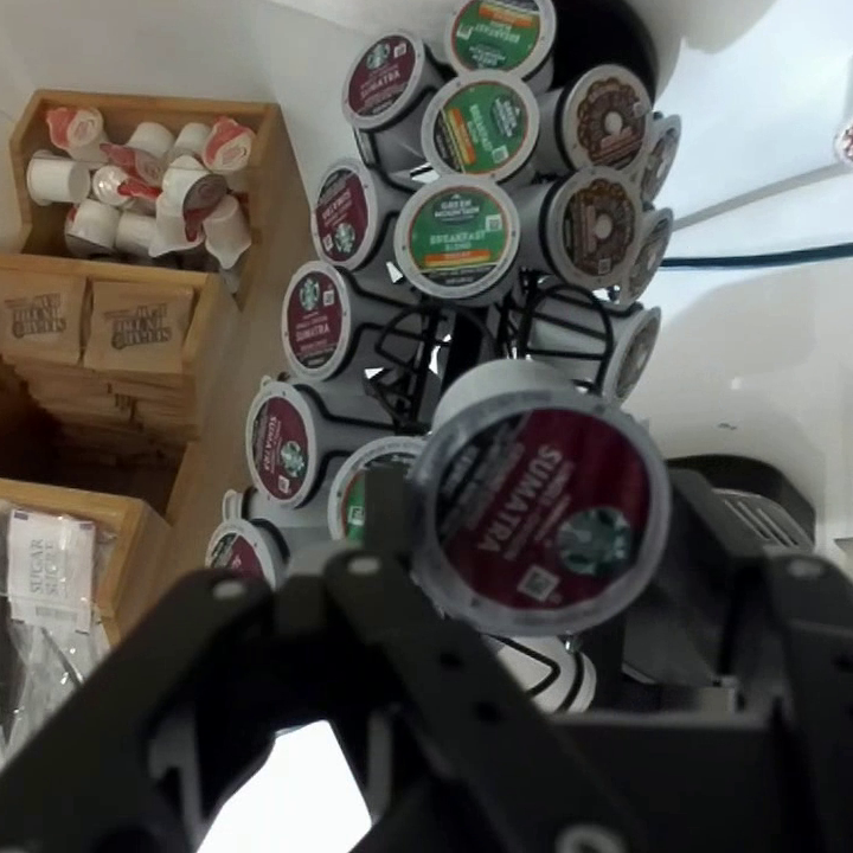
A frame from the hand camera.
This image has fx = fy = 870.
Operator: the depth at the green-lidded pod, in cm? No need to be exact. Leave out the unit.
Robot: 35
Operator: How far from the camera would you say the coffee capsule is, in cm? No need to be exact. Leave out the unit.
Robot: 16
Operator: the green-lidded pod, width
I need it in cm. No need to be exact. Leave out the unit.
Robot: 5
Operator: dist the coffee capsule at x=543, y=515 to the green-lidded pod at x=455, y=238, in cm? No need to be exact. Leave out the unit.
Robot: 21
